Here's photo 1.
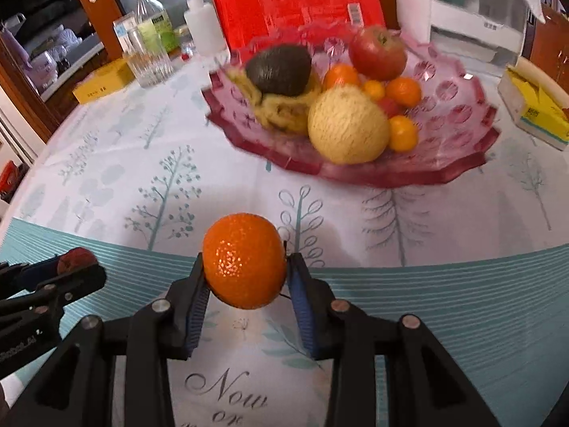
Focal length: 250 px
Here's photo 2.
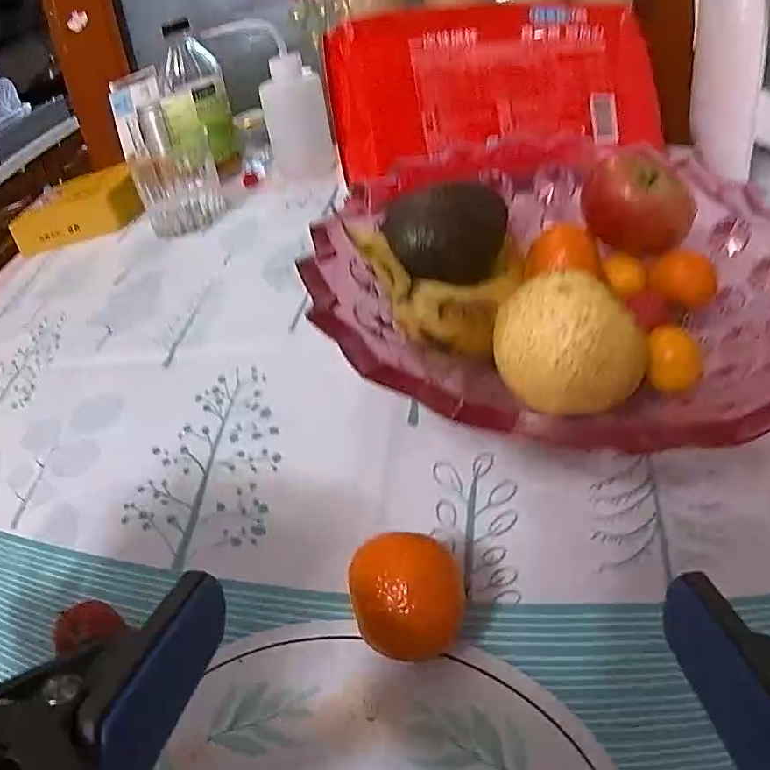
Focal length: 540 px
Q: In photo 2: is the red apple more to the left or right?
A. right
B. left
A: A
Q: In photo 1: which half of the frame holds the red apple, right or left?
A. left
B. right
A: B
